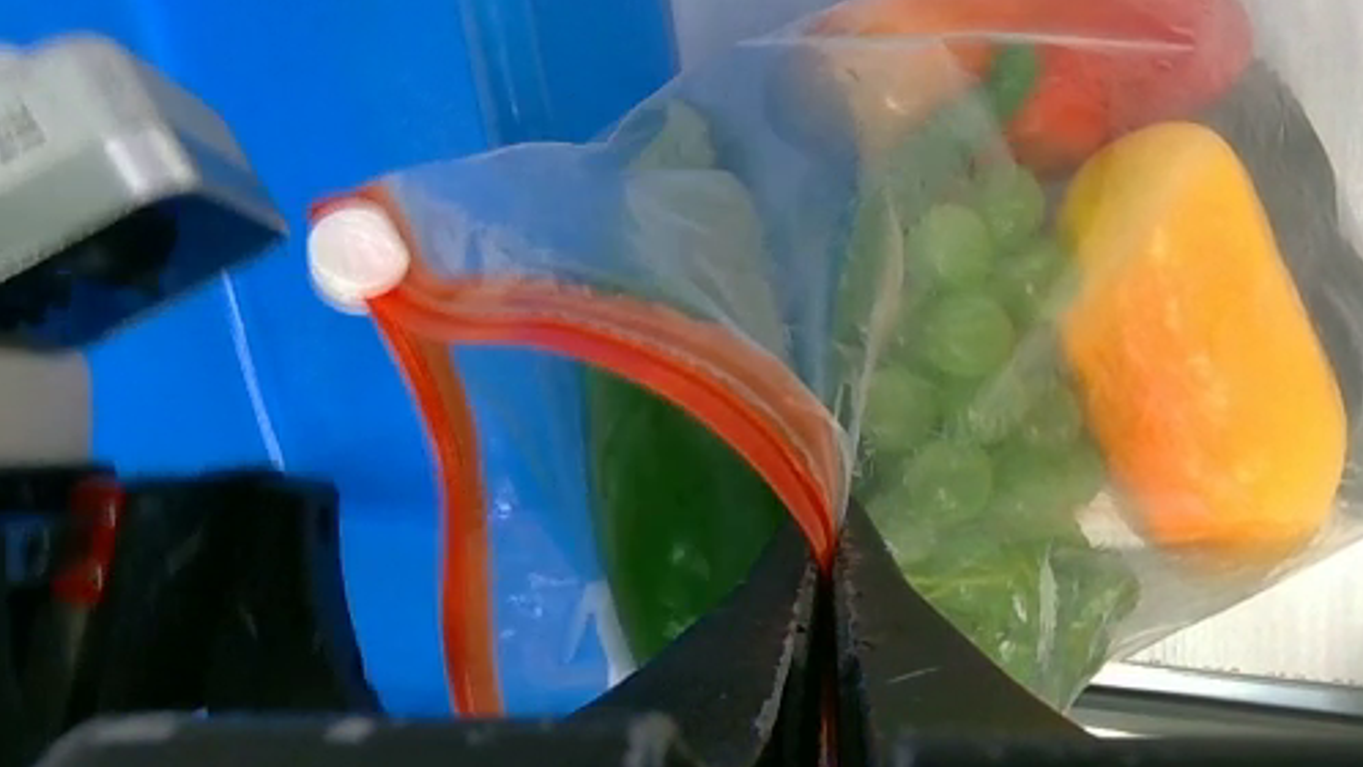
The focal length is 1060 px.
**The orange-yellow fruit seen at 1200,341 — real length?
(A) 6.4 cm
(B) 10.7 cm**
B

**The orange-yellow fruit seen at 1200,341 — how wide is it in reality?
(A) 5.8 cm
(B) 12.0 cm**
A

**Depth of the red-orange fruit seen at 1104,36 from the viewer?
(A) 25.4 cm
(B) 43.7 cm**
A

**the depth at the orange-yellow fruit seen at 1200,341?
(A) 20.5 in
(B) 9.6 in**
B

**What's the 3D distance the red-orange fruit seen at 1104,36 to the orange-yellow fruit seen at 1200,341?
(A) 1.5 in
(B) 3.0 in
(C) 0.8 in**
B

